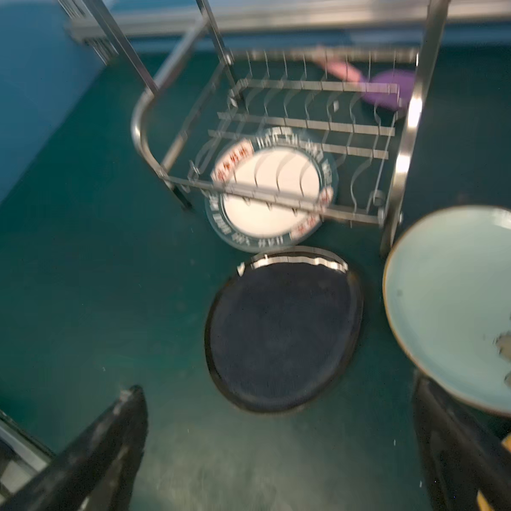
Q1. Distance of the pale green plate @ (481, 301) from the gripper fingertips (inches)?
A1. ~12 inches

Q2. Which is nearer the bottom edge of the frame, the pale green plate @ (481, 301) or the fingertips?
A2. the fingertips

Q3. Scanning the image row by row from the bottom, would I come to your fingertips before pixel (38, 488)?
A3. no

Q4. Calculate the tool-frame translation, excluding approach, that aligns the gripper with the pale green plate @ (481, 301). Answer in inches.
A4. 9 inches to the right, 4 inches down

